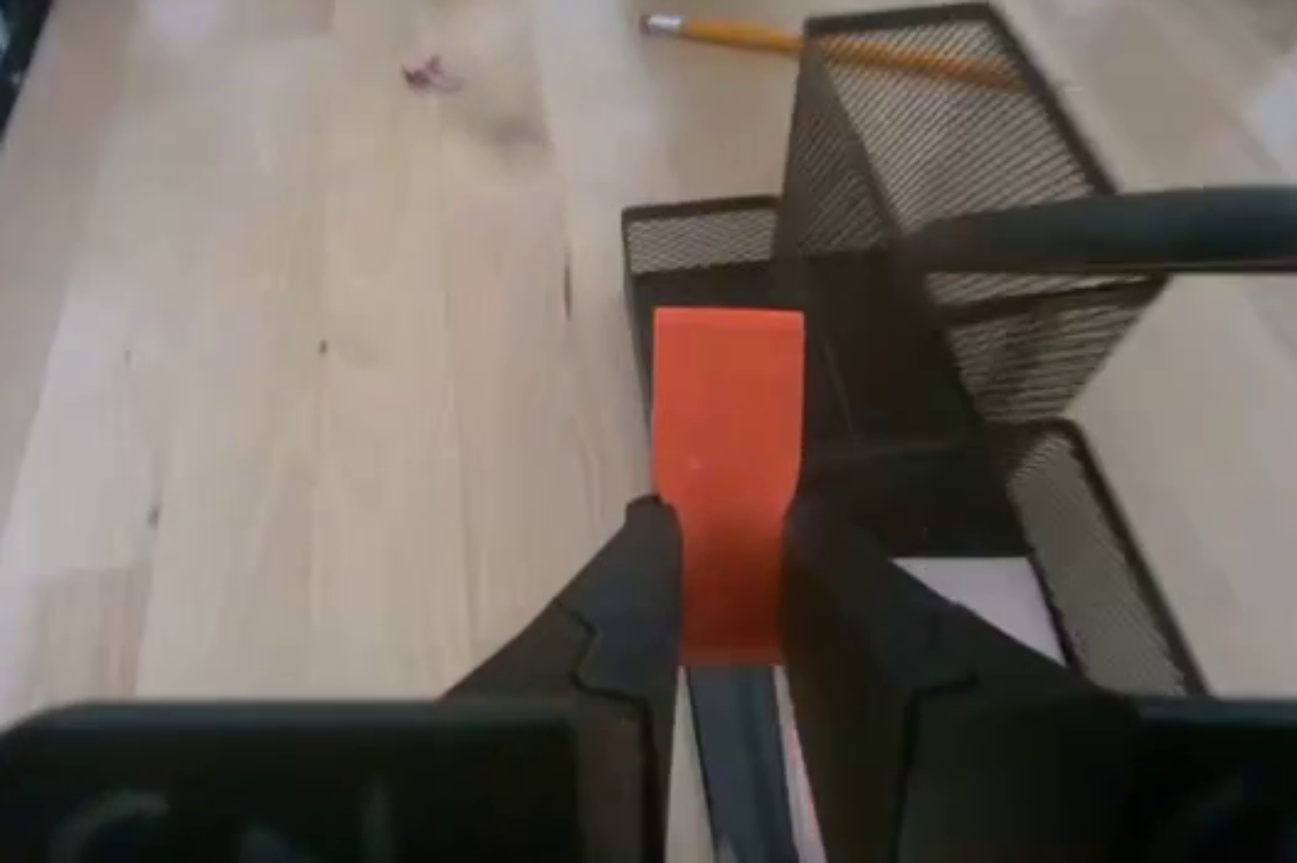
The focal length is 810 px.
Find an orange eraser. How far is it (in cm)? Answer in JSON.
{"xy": [731, 348], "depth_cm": 10.0}
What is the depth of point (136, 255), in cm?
30.4
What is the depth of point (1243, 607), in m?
0.226
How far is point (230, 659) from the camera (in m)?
0.223
